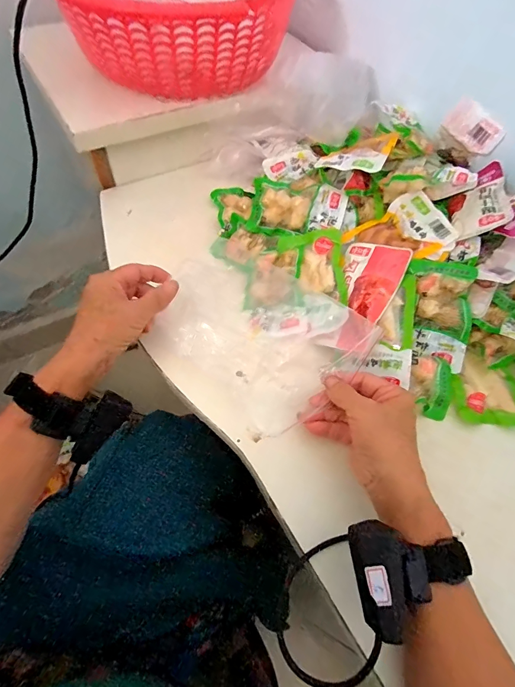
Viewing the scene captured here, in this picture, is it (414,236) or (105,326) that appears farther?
(414,236)

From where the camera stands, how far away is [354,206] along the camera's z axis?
1.548 ft

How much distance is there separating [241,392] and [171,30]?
1.343ft

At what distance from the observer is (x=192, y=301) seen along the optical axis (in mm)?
409

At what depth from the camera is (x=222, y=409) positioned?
383 millimetres

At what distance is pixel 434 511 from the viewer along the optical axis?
10.87 inches

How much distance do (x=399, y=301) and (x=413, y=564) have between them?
25.3 centimetres

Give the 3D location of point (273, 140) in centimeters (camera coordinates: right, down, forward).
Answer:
(2.3, -30.1, 53.5)

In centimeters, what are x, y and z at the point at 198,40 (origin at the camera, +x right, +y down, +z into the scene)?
(-6.8, -35.1, 41.9)

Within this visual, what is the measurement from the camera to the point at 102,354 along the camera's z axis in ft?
1.10

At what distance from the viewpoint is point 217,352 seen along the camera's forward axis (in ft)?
1.33

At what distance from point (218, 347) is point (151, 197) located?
277 millimetres

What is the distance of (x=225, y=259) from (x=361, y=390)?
24.2cm

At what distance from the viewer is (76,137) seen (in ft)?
1.47

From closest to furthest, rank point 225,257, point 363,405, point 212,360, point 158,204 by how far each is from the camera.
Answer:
point 363,405, point 212,360, point 225,257, point 158,204

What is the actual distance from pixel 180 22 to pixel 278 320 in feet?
1.13

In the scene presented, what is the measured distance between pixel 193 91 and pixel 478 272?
1.400 ft

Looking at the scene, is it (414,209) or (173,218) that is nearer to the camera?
(414,209)

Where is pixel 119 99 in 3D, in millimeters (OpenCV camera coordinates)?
(-216, -383, 567)

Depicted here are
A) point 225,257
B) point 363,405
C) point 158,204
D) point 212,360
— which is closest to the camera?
point 363,405

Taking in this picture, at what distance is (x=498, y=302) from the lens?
426 mm

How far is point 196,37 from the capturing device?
41.6 cm

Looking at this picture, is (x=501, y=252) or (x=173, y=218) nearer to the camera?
(x=501, y=252)
